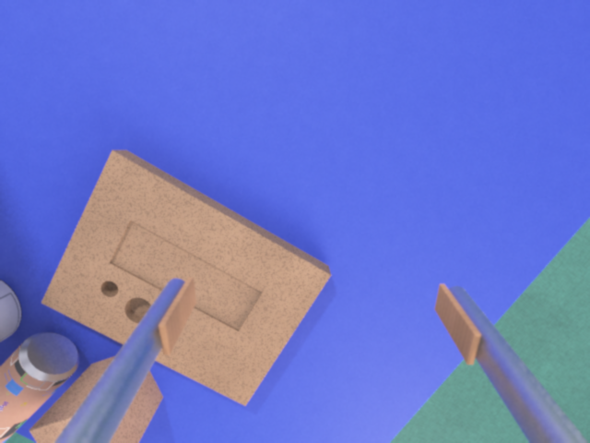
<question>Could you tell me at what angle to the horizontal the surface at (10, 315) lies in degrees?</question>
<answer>90°.</answer>
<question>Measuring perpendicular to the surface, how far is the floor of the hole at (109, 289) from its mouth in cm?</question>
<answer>1cm.</answer>
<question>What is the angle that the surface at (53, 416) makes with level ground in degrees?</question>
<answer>90°.</answer>
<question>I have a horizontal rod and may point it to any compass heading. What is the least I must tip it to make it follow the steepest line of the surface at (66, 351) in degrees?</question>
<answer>90°.</answer>
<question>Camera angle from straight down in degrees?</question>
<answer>12°.</answer>
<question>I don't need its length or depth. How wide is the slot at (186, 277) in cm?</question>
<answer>5cm.</answer>
